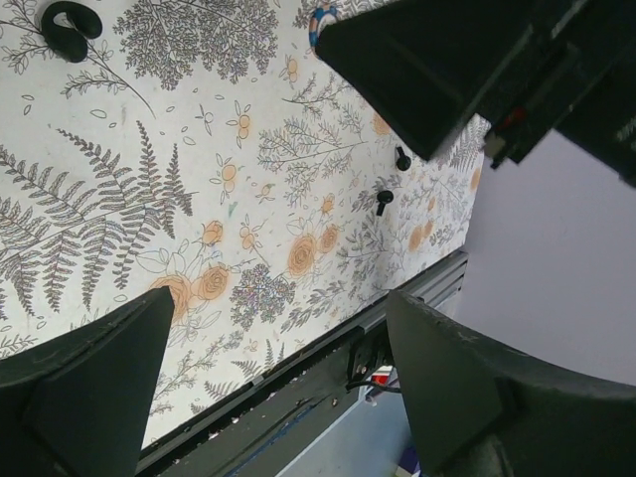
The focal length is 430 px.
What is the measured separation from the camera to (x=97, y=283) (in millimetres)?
237

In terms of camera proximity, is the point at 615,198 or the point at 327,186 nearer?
the point at 327,186

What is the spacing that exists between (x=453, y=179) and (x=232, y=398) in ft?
1.525

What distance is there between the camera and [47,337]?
0.220m

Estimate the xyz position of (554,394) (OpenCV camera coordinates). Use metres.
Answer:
(0.033, 0.022, 0.063)

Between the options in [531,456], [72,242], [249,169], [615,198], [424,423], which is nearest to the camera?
[531,456]

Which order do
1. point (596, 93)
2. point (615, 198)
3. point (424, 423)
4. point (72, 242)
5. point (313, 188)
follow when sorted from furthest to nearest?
point (615, 198), point (313, 188), point (72, 242), point (596, 93), point (424, 423)

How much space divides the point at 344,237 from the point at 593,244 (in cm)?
49.8

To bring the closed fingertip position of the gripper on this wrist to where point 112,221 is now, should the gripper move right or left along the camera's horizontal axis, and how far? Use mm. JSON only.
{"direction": "left", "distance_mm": 102}

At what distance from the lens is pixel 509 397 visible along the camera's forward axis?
0.071m

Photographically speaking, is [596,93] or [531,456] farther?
[596,93]

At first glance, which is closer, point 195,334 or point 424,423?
point 424,423

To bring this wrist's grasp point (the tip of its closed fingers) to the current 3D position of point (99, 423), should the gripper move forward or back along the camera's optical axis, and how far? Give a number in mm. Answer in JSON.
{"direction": "back", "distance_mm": 62}

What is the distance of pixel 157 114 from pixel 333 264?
254 mm

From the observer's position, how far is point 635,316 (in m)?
0.712

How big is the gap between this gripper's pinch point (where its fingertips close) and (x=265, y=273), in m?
0.215

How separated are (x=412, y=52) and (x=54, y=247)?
0.194m

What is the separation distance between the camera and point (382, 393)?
26.17 inches

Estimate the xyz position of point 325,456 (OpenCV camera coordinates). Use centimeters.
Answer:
(0.9, 29.1, 56.8)

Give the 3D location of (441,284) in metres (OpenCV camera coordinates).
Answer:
(0.215, 0.081, 0.769)

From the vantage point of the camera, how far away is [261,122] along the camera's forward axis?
0.308m

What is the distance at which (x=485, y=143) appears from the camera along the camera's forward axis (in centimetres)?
17.6

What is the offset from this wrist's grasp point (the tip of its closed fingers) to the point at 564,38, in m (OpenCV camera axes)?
(0.098, -0.088, 0.004)

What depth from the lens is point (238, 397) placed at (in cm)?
38.1

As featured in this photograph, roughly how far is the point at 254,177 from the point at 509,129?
0.191m

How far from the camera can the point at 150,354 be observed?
120 millimetres

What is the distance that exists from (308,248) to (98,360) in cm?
31.8
